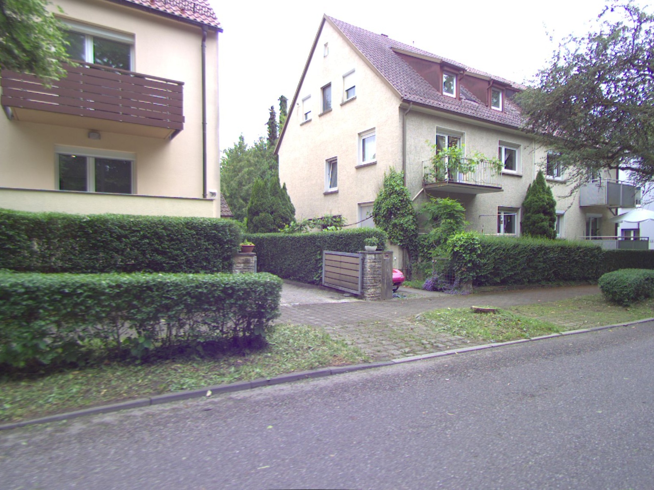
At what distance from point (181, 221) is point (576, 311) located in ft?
29.8

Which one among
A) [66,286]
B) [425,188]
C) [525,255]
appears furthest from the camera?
[425,188]

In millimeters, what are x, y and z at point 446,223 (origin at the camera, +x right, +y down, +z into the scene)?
(4118, -694, 14088)

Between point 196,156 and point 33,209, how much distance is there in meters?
4.38

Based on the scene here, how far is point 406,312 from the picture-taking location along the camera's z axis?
836 centimetres

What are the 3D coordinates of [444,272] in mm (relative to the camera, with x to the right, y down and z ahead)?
(4035, 891, 13915)

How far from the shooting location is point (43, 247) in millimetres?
6639

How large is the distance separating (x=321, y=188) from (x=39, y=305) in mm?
16239

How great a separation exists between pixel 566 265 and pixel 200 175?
14.4 metres

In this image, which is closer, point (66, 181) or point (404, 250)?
point (66, 181)

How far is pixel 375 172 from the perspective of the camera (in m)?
16.2

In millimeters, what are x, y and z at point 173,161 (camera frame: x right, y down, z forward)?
(-4081, -2150, 10591)

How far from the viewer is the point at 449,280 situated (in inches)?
546

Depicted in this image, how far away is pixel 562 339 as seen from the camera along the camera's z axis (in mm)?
6840

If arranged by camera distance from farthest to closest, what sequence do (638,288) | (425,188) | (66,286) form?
(425,188) > (638,288) > (66,286)

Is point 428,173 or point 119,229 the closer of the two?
point 119,229

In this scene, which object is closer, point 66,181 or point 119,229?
point 119,229

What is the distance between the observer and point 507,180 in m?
19.1

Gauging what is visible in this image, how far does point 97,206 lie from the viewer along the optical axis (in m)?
7.92

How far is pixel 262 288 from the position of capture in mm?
5086

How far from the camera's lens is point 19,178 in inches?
345

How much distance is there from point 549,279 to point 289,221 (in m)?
10.2

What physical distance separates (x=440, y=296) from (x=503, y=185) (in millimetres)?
10145
